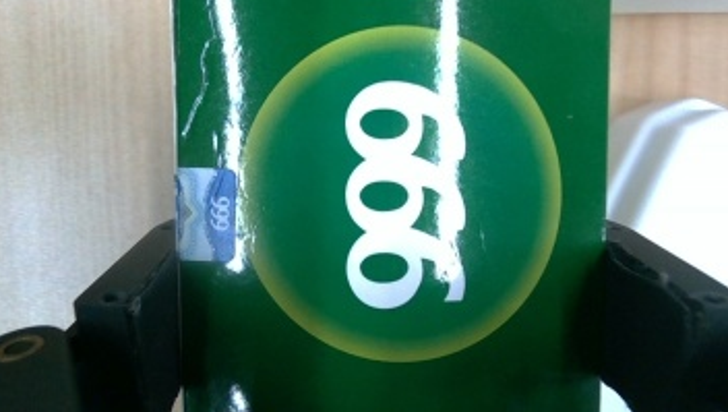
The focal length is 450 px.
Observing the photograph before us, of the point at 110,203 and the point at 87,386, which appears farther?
the point at 110,203

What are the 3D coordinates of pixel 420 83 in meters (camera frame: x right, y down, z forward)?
(0.008, -0.017, 0.065)

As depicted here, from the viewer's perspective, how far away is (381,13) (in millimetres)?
64

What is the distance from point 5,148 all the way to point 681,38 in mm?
239

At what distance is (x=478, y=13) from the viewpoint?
0.215 feet

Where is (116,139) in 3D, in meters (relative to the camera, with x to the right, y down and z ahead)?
(-0.079, -0.021, 0.141)

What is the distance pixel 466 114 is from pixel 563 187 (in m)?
0.019

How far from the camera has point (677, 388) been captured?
0.063m

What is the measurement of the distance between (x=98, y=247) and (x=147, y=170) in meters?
0.030

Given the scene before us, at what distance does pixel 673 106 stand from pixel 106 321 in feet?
0.587

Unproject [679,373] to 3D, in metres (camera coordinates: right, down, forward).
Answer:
(0.044, 0.023, 0.063)

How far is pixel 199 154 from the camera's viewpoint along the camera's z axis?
0.205ft

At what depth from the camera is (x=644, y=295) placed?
0.067 m

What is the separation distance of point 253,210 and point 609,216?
0.435 ft

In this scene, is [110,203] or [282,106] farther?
[110,203]

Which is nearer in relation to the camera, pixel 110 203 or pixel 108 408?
pixel 108 408

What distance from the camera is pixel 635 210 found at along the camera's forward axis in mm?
147

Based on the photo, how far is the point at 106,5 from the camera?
138mm

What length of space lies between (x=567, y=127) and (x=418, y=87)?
24 mm

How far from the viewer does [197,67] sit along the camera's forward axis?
62 millimetres

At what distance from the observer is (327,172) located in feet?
0.210
